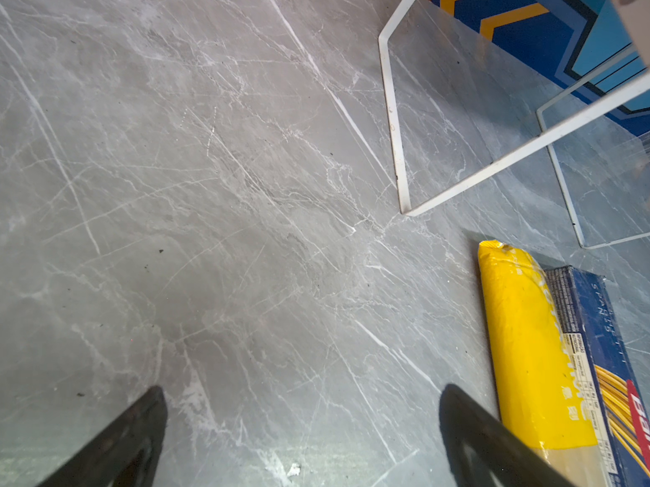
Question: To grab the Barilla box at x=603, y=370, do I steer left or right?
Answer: right

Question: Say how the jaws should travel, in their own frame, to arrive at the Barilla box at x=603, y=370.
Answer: right: 25.6 centimeters, down: 11.1 centimeters, forward: 10.3 centimeters

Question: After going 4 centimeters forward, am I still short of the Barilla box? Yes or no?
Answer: yes

